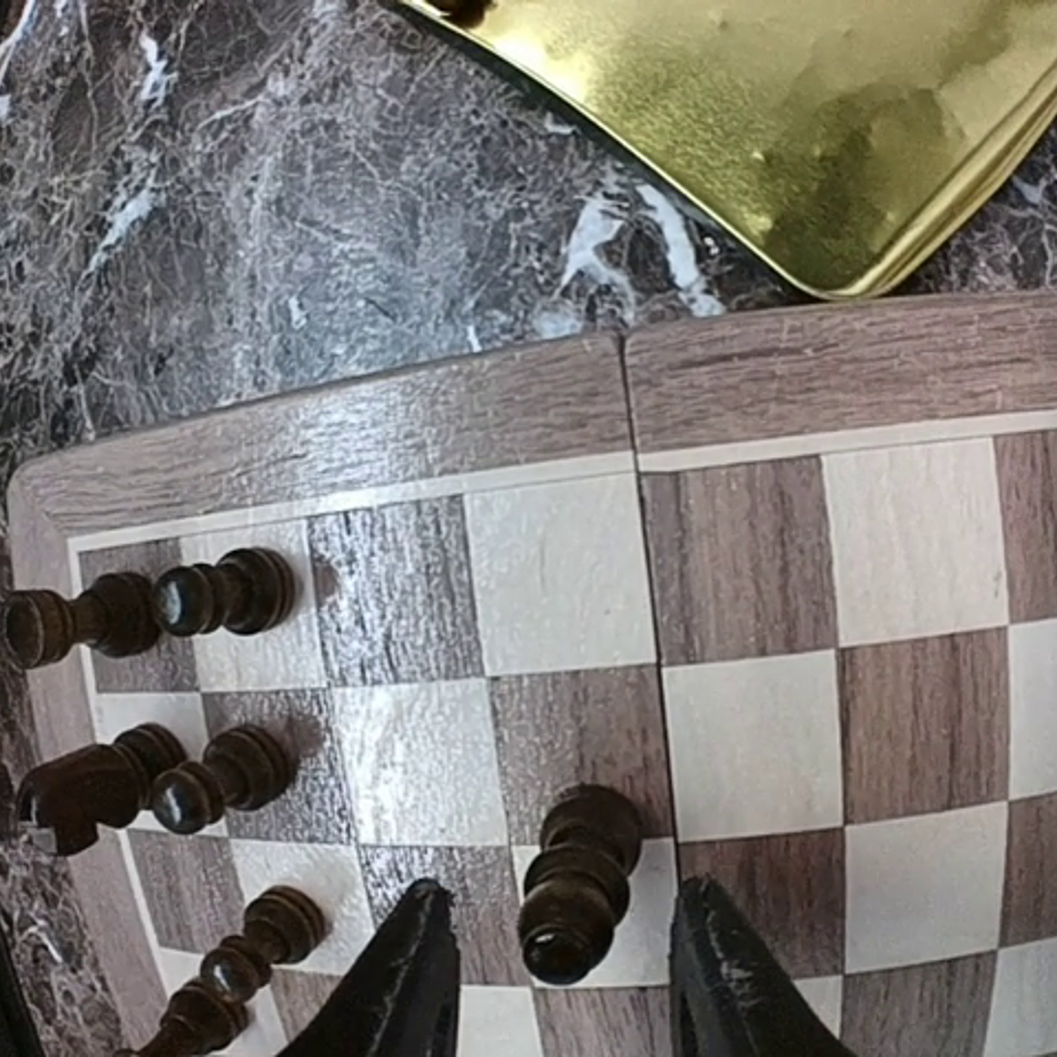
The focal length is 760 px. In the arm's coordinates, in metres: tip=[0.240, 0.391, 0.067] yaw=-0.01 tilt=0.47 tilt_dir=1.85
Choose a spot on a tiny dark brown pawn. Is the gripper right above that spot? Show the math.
Tiny dark brown pawn: pixel (573, 886)
Where the gripper would land: (564, 914)
Offset right in the image ≈ 0.002 m
Offset up in the image ≈ 0.007 m
Image right, in the arm's axes = (cos(yaw), sin(yaw)) = (cos(-0.01), sin(-0.01)) = (1.000, -0.010)
Image up, in the arm's axes = (-sin(yaw), cos(yaw)) = (0.010, 1.000)
Move = offset right × image right + offset up × image up = 0.002 × (1.000, -0.010) + 0.007 × (0.010, 1.000) = (0.002, 0.007) m
Goal = tip + move = (0.240, 0.391) + (0.002, 0.007) = (0.242, 0.398) m
Distance to move = √(0.002² + 0.007²) = 0.007 m
Lined up (within 0.02 m)? 0.007 < 0.02, so yes
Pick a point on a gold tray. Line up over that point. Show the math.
Gold tray: pixel (837, 131)
Where the gripper would land: (564, 914)
Offset right in the image ≈ 0.051 m
Offset up in the image ≈ 0.135 m
Image right, in the arm's axes = (cos(yaw), sin(yaw)) = (cos(-0.01), sin(-0.01)) = (1.000, -0.010)
Image up, in the arm's axes = (-sin(yaw), cos(yaw)) = (0.010, 1.000)
Move = offset right × image right + offset up × image up = 0.051 × (1.000, -0.010) + 0.135 × (0.010, 1.000) = (0.052, 0.134) m
Goal = tip + move = (0.240, 0.391) + (0.052, 0.134) = (0.292, 0.525) m
Distance to move = √(0.052² + 0.134²) = 0.144 m
Lined up before moving (within 0.02 m)? 0.144 ≥ 0.02, so no
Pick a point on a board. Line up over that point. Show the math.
Board: pixel (897, 589)
Where the gripper would land: (564, 914)
Offset right in the image ≈ 0.050 m
Offset up in the image ≈ 0.042 m
Image right, in the arm's axes = (cos(yaw), sin(yaw)) = (cos(-0.01), sin(-0.01)) = (1.000, -0.010)
Image up, in the arm's axes = (-sin(yaw), cos(yaw)) = (0.010, 1.000)
Move = offset right × image right + offset up × image up = 0.050 × (1.000, -0.010) + 0.042 × (0.010, 1.000) = (0.050, 0.042) m
Goal = tip + move = (0.240, 0.391) + (0.050, 0.042) = (0.290, 0.433) m
Distance to move = √(0.050² + 0.042²) = 0.065 m
Lined up before moving (within 0.02 m)? 0.065 ≥ 0.02, so no
